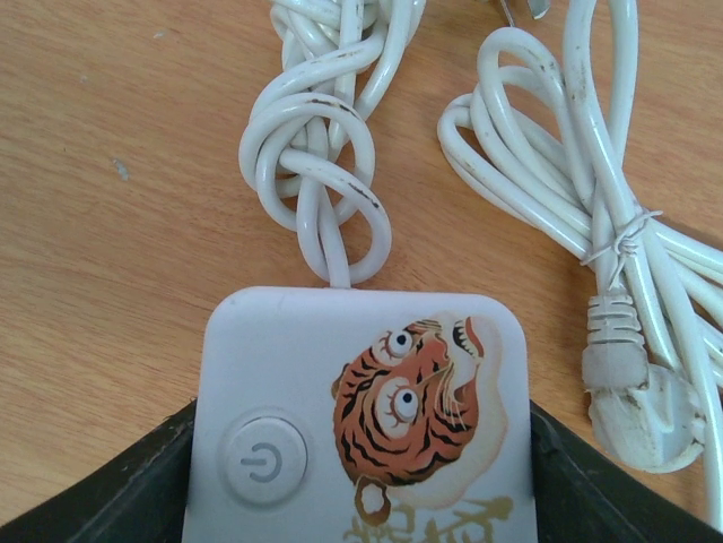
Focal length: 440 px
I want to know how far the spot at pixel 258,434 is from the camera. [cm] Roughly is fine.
7cm
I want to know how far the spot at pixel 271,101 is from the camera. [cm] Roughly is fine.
14cm
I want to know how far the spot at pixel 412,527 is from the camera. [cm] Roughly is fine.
7cm
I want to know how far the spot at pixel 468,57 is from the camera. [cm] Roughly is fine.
19cm
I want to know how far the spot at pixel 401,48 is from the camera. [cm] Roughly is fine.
15cm
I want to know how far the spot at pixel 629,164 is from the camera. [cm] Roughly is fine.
18cm
